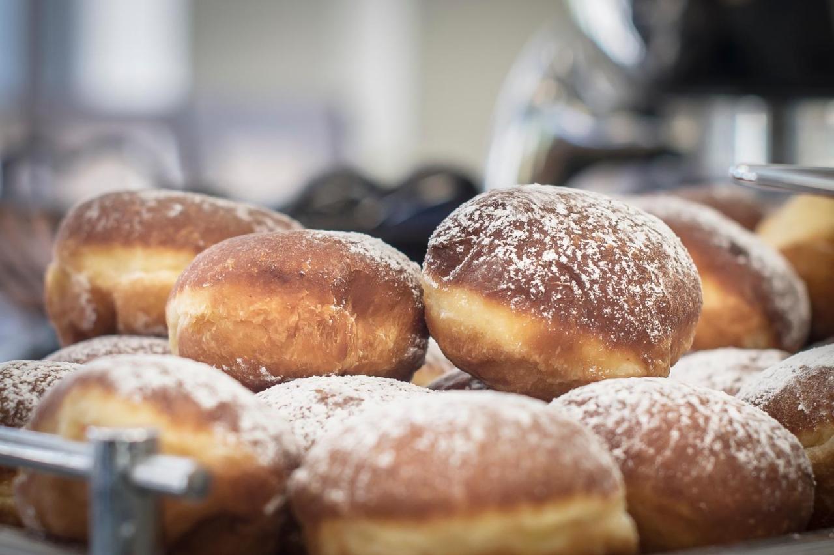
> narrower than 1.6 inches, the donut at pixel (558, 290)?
no
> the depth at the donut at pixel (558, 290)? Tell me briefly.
The donut at pixel (558, 290) sits 16.6 inches from the camera.
